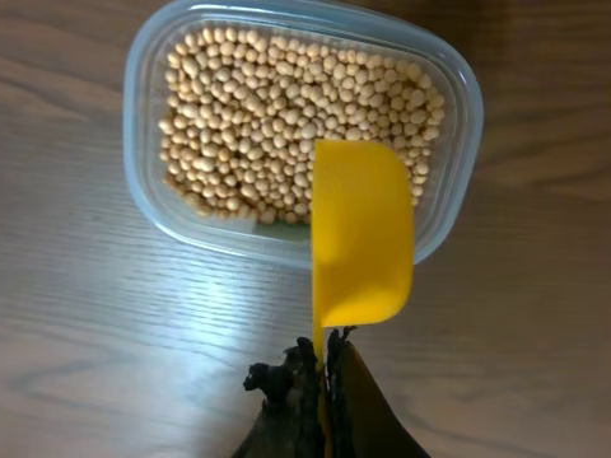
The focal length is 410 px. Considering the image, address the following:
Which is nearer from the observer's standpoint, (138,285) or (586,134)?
(586,134)

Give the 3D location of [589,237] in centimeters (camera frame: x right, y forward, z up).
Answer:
(19.4, 27.7, -0.6)

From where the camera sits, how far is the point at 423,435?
346 millimetres

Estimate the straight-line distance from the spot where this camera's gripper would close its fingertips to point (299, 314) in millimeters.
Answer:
214

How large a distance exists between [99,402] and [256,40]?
31.6cm

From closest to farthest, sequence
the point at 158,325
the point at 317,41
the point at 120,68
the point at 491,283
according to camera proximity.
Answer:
the point at 317,41, the point at 120,68, the point at 491,283, the point at 158,325

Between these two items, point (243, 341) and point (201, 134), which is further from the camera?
point (243, 341)

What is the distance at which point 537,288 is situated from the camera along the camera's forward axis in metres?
0.292

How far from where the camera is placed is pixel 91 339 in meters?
0.321

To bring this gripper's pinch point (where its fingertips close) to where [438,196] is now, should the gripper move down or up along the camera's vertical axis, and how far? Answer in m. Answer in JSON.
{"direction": "up", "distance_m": 0.050}

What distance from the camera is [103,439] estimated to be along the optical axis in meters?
0.361

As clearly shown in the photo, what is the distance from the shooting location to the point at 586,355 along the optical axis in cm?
31.3

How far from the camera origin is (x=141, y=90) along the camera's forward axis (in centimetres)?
18.4

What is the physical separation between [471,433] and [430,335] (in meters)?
0.107

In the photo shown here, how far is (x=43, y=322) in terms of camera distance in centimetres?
31.6

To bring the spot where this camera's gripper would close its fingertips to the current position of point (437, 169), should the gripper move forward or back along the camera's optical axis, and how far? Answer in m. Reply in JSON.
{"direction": "forward", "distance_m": 0.108}

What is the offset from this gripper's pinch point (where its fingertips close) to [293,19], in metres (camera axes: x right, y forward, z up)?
(-0.006, 0.082, 0.125)

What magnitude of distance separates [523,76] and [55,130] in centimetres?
29.0

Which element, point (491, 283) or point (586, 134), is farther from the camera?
point (491, 283)

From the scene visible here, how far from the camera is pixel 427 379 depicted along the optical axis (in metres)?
0.326

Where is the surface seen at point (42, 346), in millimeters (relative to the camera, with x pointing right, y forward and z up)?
(-207, 325, -93)

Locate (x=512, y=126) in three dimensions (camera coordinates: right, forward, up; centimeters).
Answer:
(12.8, 25.2, 6.3)

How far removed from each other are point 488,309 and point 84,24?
323mm

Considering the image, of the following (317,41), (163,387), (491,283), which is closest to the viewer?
(317,41)

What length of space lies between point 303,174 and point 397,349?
170 mm

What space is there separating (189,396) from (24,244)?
0.557 ft

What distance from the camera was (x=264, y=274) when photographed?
295mm
